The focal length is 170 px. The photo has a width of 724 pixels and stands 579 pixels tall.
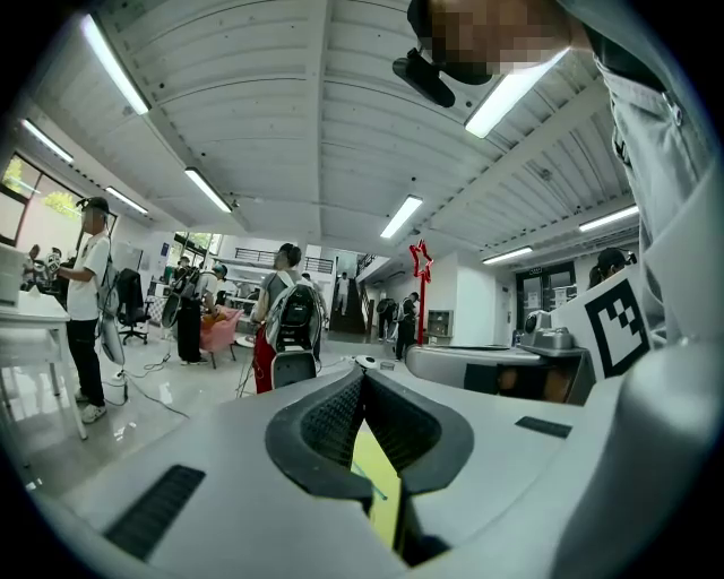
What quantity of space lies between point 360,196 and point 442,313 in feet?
11.58

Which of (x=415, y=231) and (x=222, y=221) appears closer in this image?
(x=415, y=231)

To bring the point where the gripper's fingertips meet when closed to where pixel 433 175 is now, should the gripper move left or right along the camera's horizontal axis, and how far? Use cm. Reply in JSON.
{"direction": "right", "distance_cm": 100.3}

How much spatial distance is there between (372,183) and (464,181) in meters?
1.38

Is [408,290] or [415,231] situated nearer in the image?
[415,231]

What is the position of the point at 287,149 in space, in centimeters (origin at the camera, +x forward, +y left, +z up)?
(178.1, 98.1, 181.8)

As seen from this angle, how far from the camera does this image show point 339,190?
8.640 ft

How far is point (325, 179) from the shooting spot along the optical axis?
237.8cm

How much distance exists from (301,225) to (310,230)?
11.46 inches

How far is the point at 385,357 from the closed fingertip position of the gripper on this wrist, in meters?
4.57

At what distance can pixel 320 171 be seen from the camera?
2.14 m

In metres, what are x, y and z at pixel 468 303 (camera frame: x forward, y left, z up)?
(4.031, -2.771, -0.417)

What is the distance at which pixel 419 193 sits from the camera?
2.52 metres

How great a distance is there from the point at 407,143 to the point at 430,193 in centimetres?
104.3

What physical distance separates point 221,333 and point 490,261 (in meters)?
5.72

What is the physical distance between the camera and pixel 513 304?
175.40 inches

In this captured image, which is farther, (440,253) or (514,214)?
(440,253)

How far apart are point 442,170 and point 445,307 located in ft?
11.07

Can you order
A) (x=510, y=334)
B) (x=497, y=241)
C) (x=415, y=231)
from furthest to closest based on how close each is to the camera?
(x=510, y=334) > (x=497, y=241) > (x=415, y=231)

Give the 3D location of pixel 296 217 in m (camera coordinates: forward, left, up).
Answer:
(3.565, 1.482, 1.586)

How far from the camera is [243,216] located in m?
3.48

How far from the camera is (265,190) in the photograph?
261.8 cm

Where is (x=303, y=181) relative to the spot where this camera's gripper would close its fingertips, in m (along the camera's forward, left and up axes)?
(2.319, 0.960, 1.777)

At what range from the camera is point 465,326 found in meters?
3.94

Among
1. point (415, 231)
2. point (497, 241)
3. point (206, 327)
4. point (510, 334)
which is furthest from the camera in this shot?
point (510, 334)

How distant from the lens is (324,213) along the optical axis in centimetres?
337.2

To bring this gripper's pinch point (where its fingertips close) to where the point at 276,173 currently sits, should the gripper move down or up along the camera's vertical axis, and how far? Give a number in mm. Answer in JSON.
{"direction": "up", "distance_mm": 1840}
